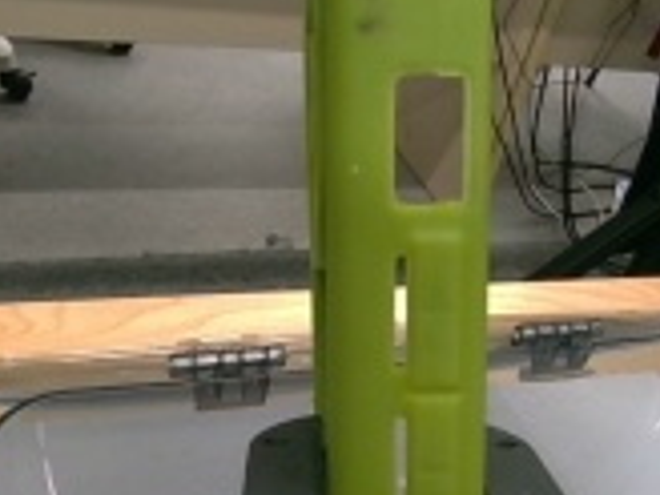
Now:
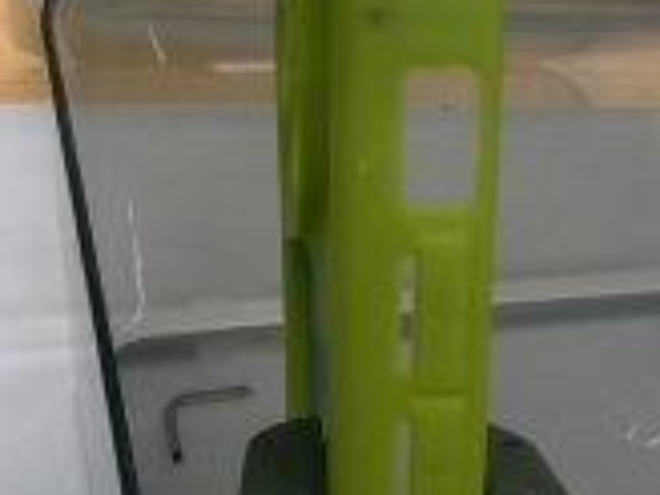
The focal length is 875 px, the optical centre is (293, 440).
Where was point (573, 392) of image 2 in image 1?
out of view
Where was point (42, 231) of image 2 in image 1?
out of view
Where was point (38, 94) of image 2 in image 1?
out of view
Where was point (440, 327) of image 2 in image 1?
moved
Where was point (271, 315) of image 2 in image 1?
out of view
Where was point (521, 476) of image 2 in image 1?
on the gripper
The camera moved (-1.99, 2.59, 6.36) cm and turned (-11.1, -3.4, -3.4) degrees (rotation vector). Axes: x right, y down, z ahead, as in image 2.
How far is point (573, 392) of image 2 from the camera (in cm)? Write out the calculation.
Match in image 1: out of view, so can't triangulate
Estimated depth ≈ 23.4 cm
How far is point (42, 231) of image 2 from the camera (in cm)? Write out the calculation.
Match in image 1: out of view, so can't triangulate
Estimated depth ≈ 23.3 cm
